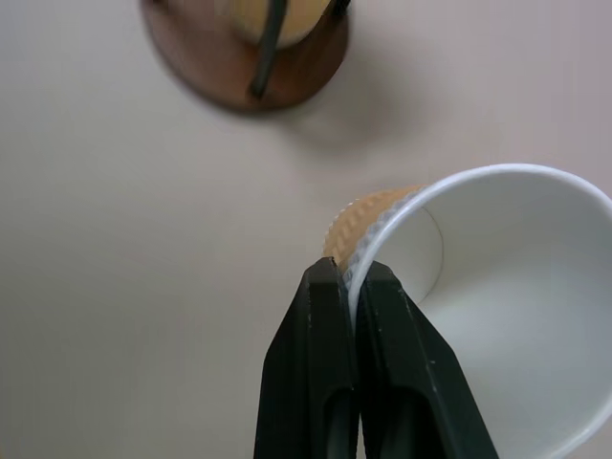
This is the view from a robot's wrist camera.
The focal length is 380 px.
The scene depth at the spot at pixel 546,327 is 10 cm.
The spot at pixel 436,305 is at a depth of 15 cm.
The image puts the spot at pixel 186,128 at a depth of 19 cm.
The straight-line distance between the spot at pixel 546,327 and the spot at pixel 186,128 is 17 cm.
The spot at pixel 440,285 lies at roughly 15 cm from the camera.
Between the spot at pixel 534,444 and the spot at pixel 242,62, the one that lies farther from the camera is the spot at pixel 242,62.
